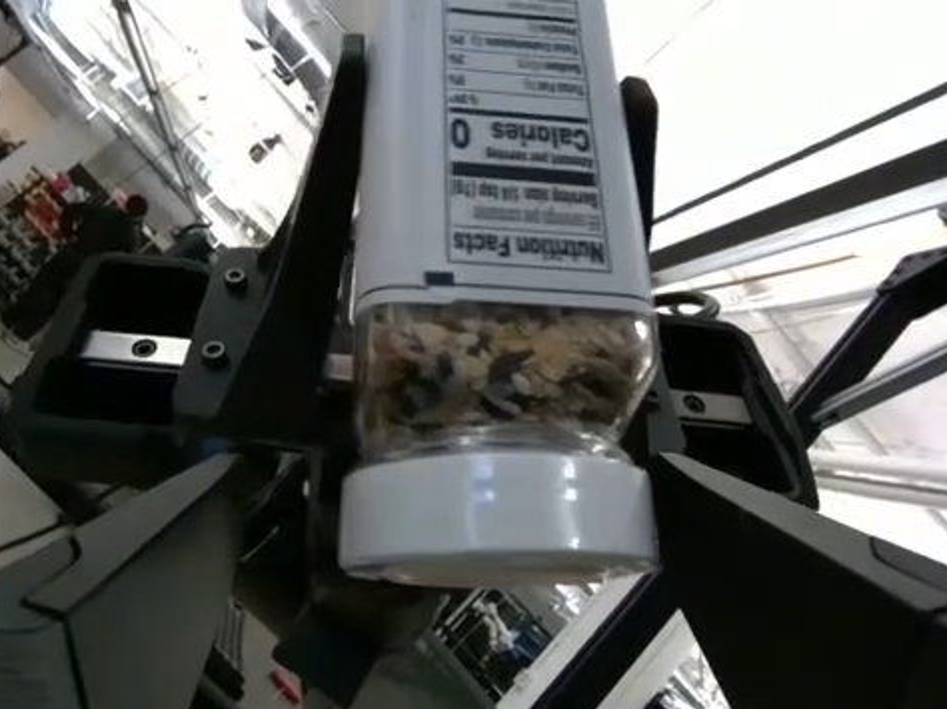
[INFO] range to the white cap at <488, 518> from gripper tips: 1.2 inches
